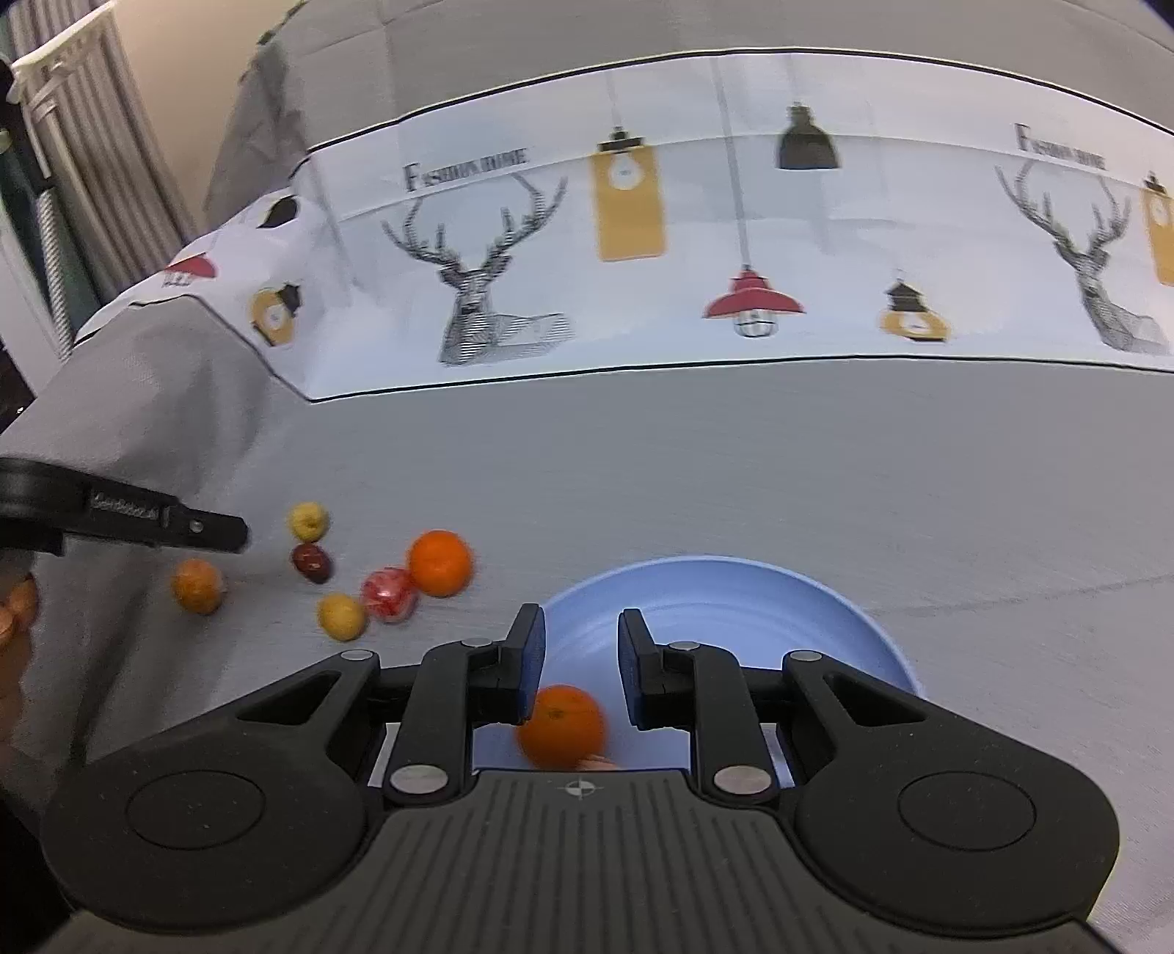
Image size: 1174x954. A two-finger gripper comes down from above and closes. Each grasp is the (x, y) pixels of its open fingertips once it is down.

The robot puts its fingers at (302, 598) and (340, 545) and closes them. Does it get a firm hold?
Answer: Yes

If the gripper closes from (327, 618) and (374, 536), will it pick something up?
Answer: No

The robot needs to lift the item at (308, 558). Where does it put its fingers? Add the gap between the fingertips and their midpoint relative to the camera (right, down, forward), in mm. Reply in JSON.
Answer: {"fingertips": [[303, 597], [333, 545]], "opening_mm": 42, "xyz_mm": [-173, 52, 329]}

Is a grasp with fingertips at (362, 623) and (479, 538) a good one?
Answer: No

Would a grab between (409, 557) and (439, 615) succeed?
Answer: Yes

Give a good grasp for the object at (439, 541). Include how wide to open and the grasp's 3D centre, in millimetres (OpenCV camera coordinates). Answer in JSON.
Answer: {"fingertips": [[437, 635], [483, 519]], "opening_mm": 80, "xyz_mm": [-68, 46, 302]}

